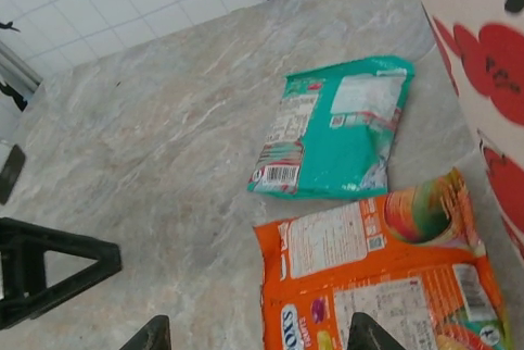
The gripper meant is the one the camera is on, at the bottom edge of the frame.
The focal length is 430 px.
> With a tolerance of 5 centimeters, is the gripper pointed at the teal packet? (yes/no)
No.
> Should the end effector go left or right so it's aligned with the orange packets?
right
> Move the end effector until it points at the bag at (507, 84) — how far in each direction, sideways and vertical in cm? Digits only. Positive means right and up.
[7.5, 4.4]
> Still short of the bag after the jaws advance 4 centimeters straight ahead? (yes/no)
Yes.
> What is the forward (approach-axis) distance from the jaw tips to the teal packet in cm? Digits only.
28.7
